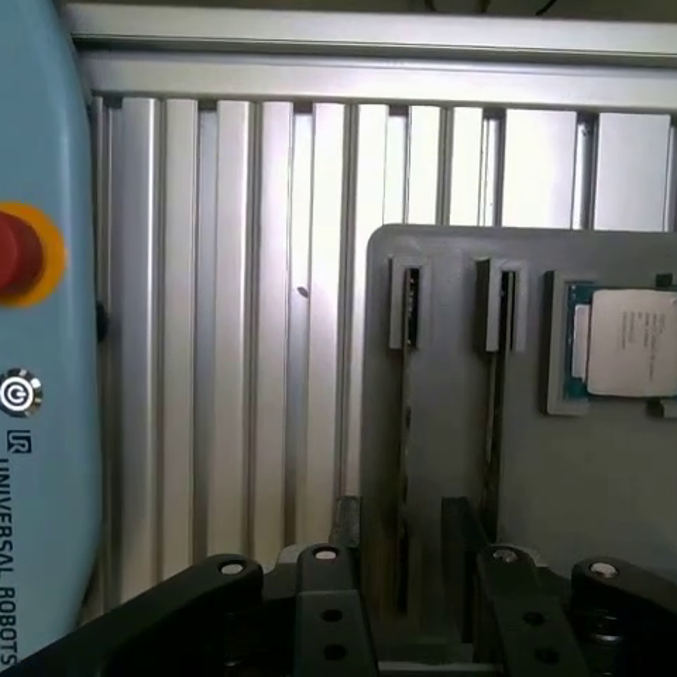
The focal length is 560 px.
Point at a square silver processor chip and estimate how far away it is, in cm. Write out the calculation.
Pixel: (636, 325)
Edge pixels: (633, 397), (639, 289)
Size in the image = sqrt((639 - 633)**2 + (397 - 289)**2) = 108 px
Real size ~ 4.3 cm
Distance = focal length * real size / size in the image = 560 * 4.3 / 108 = 22.3 cm
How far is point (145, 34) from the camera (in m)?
0.230
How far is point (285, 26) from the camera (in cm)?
23.0
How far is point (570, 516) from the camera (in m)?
0.235
